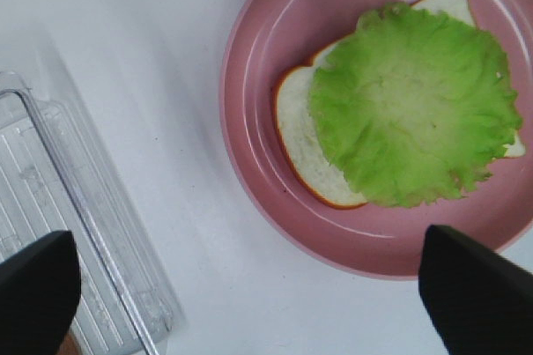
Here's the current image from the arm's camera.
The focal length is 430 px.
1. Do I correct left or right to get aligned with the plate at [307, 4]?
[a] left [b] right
b
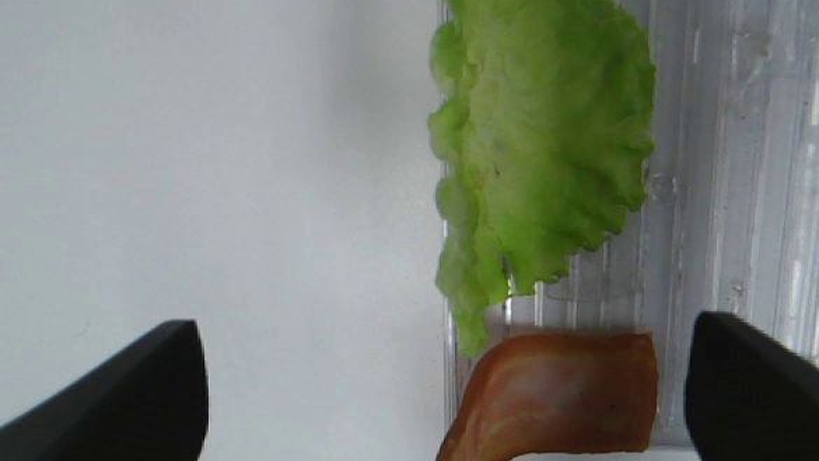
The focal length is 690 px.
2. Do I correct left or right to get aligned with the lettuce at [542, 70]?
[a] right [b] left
a
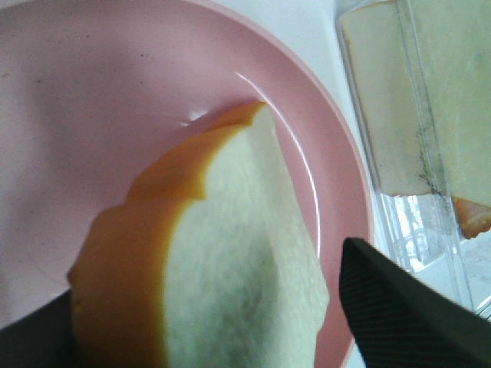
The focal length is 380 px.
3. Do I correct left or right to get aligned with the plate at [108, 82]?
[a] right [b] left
b
